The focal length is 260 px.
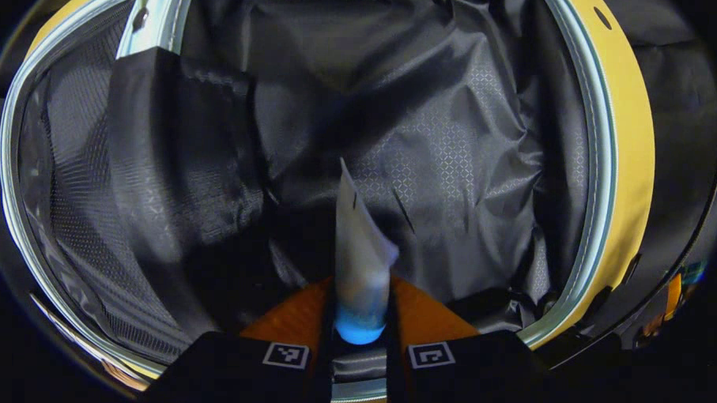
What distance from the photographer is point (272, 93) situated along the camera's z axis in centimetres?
14.3

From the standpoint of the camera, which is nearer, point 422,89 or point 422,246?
point 422,89

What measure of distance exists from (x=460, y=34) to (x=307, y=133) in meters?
0.132

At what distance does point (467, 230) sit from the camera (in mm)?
163

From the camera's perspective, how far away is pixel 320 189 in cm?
15.3

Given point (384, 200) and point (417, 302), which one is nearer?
point (417, 302)

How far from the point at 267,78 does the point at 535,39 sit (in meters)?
0.190

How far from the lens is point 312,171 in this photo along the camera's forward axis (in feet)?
0.496

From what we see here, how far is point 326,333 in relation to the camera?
86 millimetres

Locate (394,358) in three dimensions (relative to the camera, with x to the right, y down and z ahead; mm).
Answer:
(12, 64, 72)

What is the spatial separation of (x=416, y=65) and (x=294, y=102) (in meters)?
0.083

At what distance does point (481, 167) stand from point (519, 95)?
0.230 feet

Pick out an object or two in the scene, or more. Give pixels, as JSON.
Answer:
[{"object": "white tube", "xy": [358, 257]}]

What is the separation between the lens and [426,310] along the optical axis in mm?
100

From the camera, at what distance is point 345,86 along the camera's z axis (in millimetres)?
141

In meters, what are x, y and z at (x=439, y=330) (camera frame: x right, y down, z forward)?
(0.031, 0.059, 0.083)

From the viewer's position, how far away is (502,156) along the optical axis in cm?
15.0
